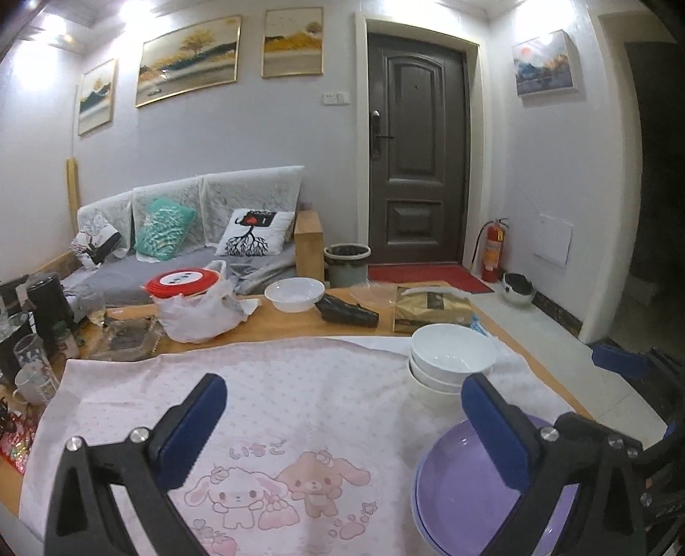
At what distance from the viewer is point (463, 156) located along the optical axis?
199.1 centimetres

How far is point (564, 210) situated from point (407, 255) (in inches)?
51.22

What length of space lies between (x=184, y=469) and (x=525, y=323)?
1760 mm

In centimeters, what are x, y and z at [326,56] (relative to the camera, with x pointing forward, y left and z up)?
(141.6, 10.8, 148.1)

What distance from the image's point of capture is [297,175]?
1.58 meters

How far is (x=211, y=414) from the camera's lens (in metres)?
0.09

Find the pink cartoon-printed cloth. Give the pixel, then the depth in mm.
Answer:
[274, 395], 375 mm

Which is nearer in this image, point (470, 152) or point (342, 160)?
point (342, 160)

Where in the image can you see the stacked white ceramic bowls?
(453,355)

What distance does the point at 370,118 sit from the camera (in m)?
1.80

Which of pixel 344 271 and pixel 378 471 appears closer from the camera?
pixel 378 471

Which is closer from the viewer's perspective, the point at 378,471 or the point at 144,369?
the point at 378,471

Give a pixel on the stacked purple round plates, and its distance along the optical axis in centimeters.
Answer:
[473, 500], 19.8 centimeters

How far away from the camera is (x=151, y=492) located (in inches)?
1.56

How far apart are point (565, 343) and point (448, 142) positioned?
5.575ft

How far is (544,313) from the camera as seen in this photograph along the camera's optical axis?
57.87 inches

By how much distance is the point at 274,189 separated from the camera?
1591 mm

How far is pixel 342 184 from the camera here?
1.78 meters

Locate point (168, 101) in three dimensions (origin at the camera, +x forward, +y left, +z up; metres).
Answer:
(1.348, 1.193, 1.244)

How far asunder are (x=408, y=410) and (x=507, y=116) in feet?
7.25
